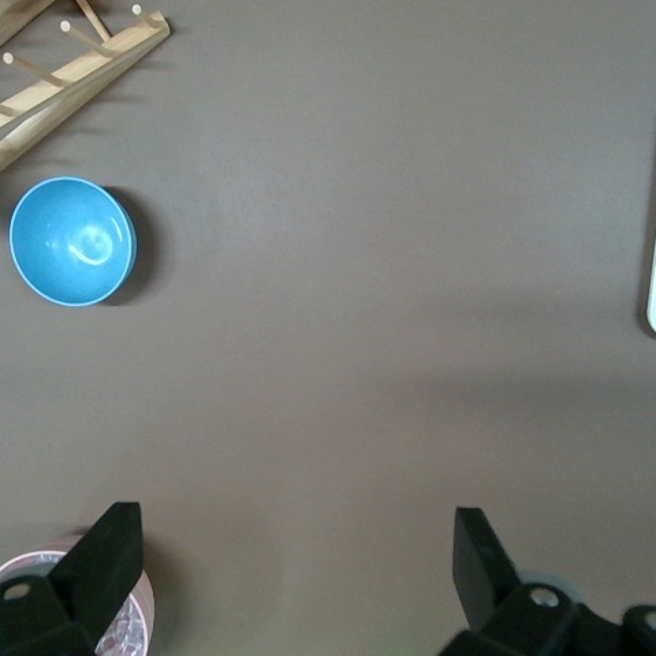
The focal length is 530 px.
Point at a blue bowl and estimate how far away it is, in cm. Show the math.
Location: (71, 231)
Edges: (24, 195), (117, 287)
Size in the image = √((117 - 24)² + (287 - 195)²) = 131 px
Actual size ≈ 13.1 cm
Distance = focal length · actual size / size in the image = 530 · 13.1 / 131 = 53.0 cm
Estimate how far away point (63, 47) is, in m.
0.571
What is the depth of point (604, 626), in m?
0.103
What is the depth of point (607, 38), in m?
0.538
